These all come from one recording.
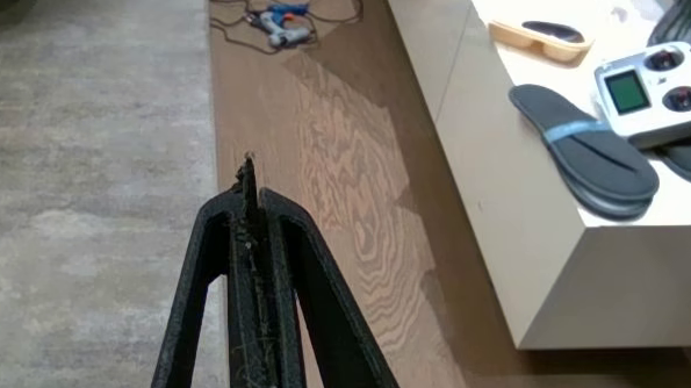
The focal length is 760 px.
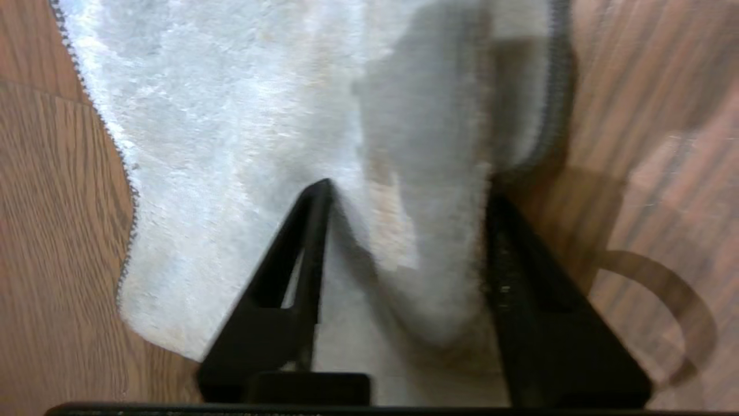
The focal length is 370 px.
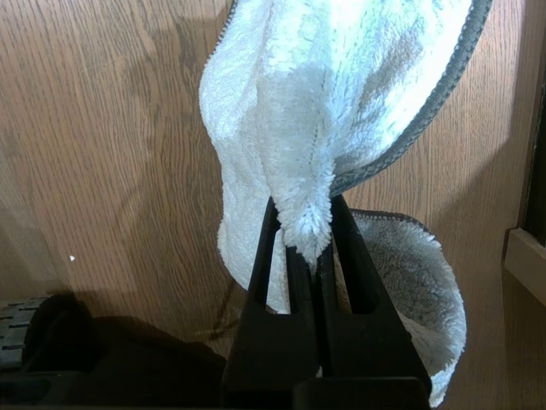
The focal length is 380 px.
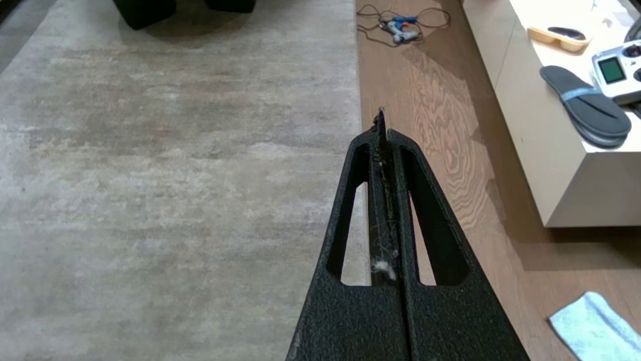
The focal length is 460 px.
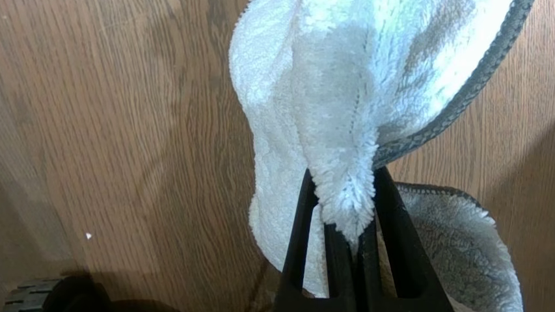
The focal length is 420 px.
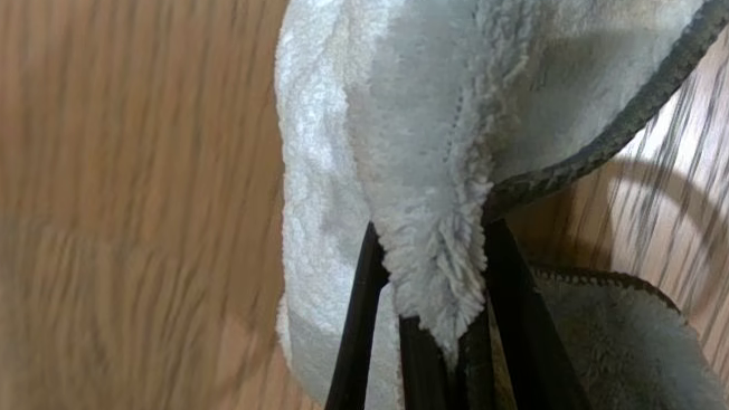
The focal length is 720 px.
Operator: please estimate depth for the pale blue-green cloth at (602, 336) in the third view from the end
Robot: 3.6 ft
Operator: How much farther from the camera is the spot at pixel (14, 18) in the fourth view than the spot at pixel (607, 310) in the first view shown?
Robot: 2.8 ft
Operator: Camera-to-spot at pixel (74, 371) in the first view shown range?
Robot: 4.0 ft
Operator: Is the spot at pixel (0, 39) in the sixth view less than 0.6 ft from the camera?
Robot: no
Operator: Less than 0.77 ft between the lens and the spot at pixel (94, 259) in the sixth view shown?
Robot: no
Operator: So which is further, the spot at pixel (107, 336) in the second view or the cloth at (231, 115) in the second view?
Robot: the spot at pixel (107, 336) in the second view
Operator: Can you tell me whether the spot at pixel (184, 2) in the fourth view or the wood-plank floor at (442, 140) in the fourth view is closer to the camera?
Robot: the wood-plank floor at (442, 140) in the fourth view
